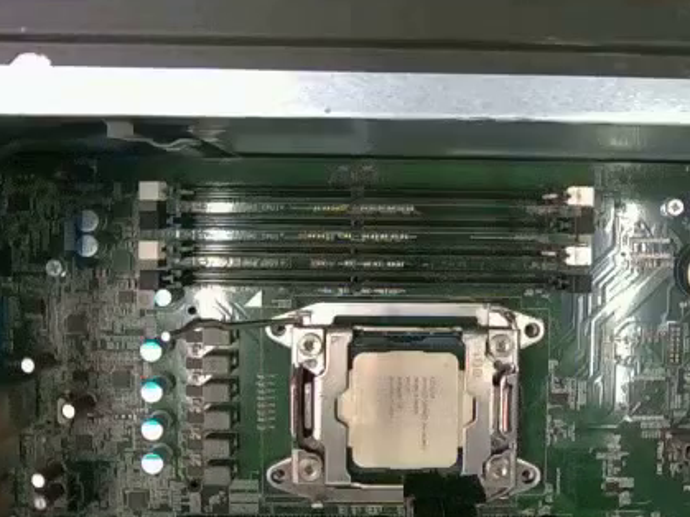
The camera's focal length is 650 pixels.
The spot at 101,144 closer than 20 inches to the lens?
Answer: Yes.
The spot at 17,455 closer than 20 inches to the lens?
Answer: Yes.
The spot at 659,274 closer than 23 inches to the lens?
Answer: Yes.
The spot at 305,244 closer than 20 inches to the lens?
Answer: Yes.
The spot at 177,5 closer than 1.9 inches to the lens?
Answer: No.
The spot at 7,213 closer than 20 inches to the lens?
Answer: Yes.
